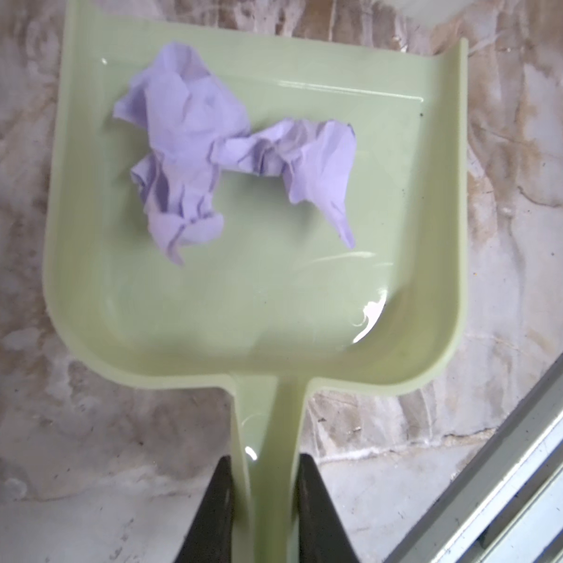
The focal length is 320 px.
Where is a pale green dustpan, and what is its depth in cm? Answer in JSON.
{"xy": [263, 321], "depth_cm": 11.5}
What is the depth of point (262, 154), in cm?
9.9
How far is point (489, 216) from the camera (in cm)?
12.6
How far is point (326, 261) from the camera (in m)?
0.118
